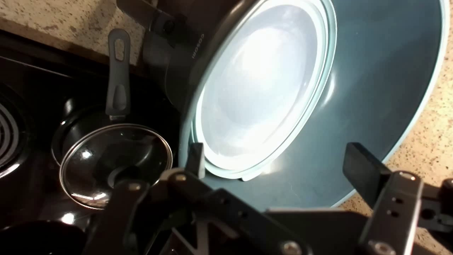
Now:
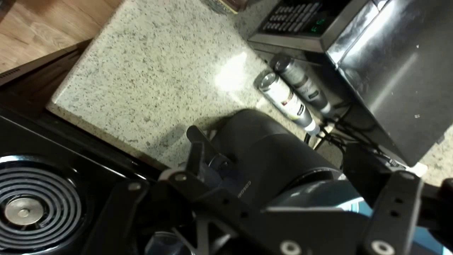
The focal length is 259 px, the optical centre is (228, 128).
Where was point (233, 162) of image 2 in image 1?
[180, 22]
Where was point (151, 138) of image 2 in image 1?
[74, 20]
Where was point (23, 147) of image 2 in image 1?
out of view
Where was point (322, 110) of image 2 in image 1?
out of view
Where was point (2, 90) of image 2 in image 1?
out of view
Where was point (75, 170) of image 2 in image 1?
out of view
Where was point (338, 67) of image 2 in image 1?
out of view
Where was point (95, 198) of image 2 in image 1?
[28, 106]
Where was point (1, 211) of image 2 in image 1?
out of view
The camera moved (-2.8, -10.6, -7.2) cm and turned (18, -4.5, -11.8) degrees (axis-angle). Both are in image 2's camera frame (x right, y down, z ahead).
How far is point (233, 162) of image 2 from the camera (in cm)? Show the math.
Match in image 1: (180, 22)
Lens distortion: small
Without the rotation = (180, 22) rotated by (-18, 4.5, 11.8) degrees = (216, 104)
Shift in y = 104 - 162 = -58 px
Pixels from centre = 104 - 128 = -24 px
Depth = (focal length * move down - pixels from centre * move ahead) / shift = (259 * (-10.6) - (-24) * (-7.2)) / (-58) = (-2745.4 - 172.8) / (-58) = -2918.2 / (-58) = 50.3 cm
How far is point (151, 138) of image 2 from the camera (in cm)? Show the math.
Match in image 1: (74, 20)
Lens distortion: small
Without the rotation = (74, 20) rotated by (-18, 4.5, 11.8) degrees = (126, 86)
Shift in y = 86 - 138 = -52 px
Pixels from centre = 86 - 128 = -42 px
Depth = (focal length * move down - pixels from centre * move ahead) / shift = (259 * (-10.6) - (-42) * (-7.2)) / (-52) = (-2745.4 - 302.4) / (-52) = -3047.8 / (-52) = 58.6 cm
